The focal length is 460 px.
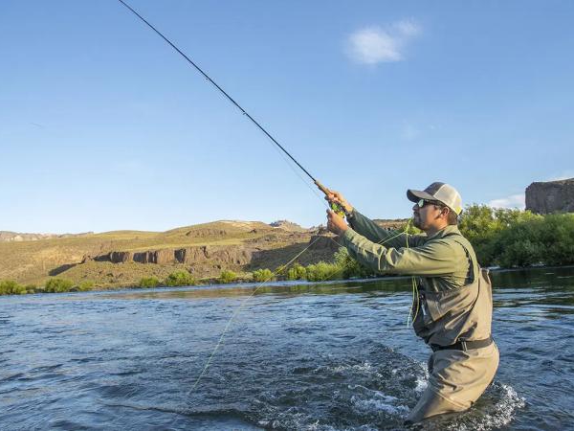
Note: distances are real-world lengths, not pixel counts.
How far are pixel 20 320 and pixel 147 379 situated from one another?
1901 centimetres

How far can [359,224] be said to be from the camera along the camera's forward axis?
605 cm

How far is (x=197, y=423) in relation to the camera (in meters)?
6.19

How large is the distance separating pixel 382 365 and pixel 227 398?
327 centimetres

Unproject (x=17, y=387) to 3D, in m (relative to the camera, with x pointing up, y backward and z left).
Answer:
(-3.31, -9.09, 5.18)

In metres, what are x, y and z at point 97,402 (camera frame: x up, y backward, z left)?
(-3.01, -7.55, 3.05)

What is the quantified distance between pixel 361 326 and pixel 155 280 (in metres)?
65.6

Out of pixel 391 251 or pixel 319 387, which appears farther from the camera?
pixel 319 387

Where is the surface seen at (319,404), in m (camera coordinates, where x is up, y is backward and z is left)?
(-2.77, -6.77, -0.47)

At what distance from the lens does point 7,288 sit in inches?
2933

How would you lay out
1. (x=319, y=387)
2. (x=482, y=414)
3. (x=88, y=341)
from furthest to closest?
(x=88, y=341) → (x=319, y=387) → (x=482, y=414)

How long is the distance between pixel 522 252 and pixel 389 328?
31.5 metres

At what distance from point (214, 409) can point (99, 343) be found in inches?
350

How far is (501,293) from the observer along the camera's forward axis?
20.9 meters

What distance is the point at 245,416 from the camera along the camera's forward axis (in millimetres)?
6438

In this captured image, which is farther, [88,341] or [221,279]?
[221,279]

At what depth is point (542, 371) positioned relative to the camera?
7552mm

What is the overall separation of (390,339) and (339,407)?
5639mm

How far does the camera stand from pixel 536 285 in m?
22.5

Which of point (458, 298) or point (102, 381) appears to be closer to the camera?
point (458, 298)

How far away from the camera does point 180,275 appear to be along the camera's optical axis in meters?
74.1

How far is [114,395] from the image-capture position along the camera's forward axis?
7987 millimetres

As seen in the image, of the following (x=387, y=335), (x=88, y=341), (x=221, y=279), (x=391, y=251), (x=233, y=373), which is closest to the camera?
(x=391, y=251)
